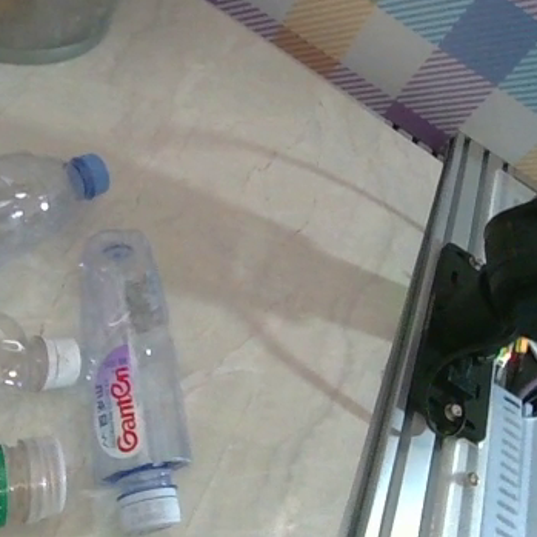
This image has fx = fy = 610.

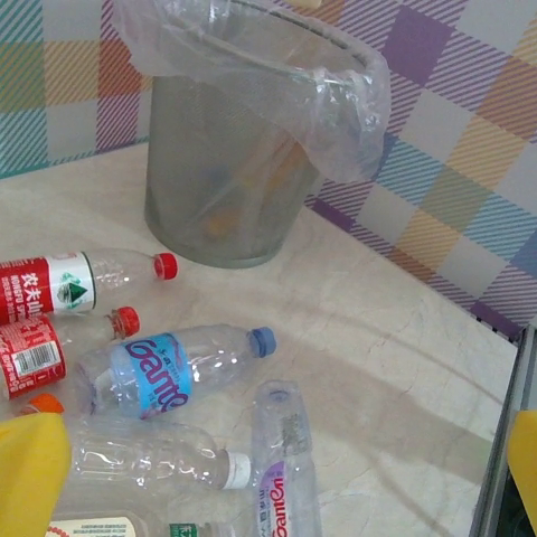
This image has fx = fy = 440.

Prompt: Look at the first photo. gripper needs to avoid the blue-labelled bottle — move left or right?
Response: right

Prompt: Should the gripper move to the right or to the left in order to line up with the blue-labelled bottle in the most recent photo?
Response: left

